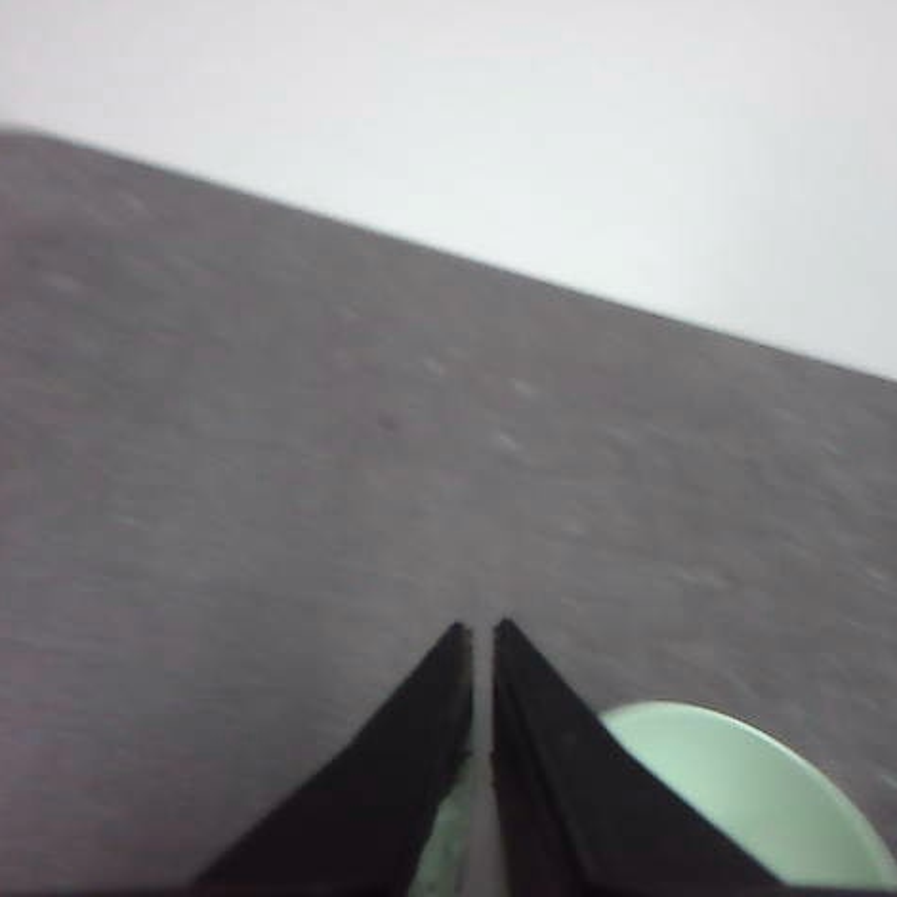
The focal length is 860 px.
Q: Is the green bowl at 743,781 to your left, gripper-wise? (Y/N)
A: N.
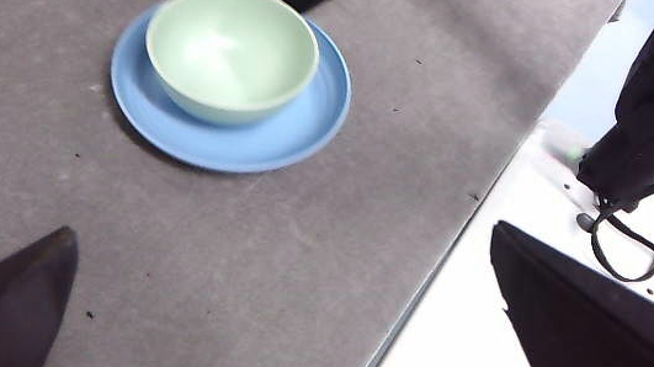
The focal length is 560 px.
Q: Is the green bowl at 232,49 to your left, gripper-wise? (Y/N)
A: Y.
